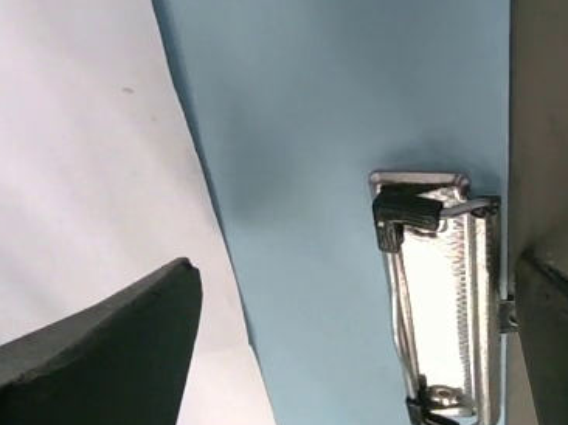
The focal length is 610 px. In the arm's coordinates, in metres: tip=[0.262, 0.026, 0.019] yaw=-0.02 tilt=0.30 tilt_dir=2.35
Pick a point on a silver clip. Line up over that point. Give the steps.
Silver clip: at (436, 230)
Going straight down, the gripper lands at: (365, 243)
Offset right in the image ~ 0.018 m
Offset up in the image ~ 0.015 m
Image right, in the arm's axes = (cos(yaw), sin(yaw)) = (cos(-0.02), sin(-0.02)) = (1.000, -0.020)
Image up, in the arm's axes = (-sin(yaw), cos(yaw)) = (0.020, 1.000)
Move = offset right * image right + offset up * image up = 0.018 * (1.000, -0.020) + 0.015 * (0.020, 1.000) = (0.018, 0.015) m
Target = tip + move = (0.262, 0.026) + (0.018, 0.015) = (0.280, 0.041) m
Distance to move = sqrt(0.018**2 + 0.015**2) = 0.023 m
Lined up to begin with (within 0.02 m)? 0.023 >= 0.02, so no
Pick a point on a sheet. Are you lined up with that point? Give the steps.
Sheet: at (39, 176)
Going straight down, the gripper lands at: (365, 243)
Offset right in the image ~ -0.091 m
Offset up in the image ~ 0.006 m
Image right, in the arm's axes = (cos(yaw), sin(yaw)) = (cos(-0.02), sin(-0.02)) = (1.000, -0.020)
Image up, in the arm's axes = (-sin(yaw), cos(yaw)) = (0.020, 1.000)
Move = offset right * image right + offset up * image up = -0.091 * (1.000, -0.020) + 0.006 * (0.020, 1.000) = (-0.091, 0.008) m
Target = tip + move = (0.262, 0.026) + (-0.091, 0.008) = (0.171, 0.034) m
Distance to move = sqrt((-0.091)**2 + 0.008**2) = 0.091 m
Lined up (within 0.02 m)? 0.091 >= 0.02, so no
